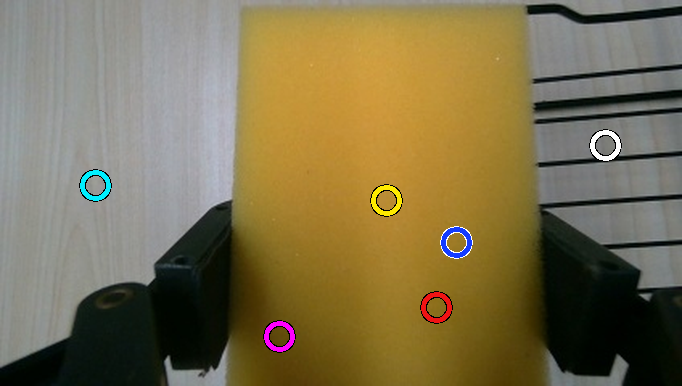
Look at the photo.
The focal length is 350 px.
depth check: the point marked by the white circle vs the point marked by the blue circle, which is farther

the point marked by the white circle

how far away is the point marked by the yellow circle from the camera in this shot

~0.073 m

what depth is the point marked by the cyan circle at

~0.189 m

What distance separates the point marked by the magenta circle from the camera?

~0.072 m

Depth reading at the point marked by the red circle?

~0.073 m

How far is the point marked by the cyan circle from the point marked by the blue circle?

~0.196 m

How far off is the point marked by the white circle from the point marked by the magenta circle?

~0.185 m

